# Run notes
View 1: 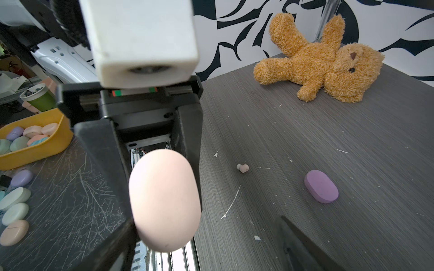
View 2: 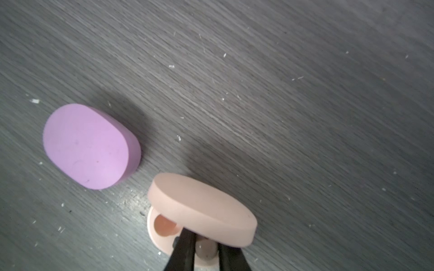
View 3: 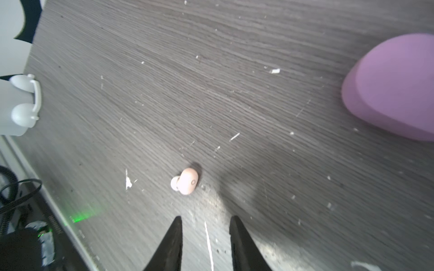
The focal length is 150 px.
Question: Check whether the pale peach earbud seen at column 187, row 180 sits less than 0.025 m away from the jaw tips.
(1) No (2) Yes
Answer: (1)

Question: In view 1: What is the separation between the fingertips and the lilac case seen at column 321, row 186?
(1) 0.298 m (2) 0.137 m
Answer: (1)

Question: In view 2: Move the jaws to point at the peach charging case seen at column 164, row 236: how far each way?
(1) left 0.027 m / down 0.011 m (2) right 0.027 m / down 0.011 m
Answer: (1)

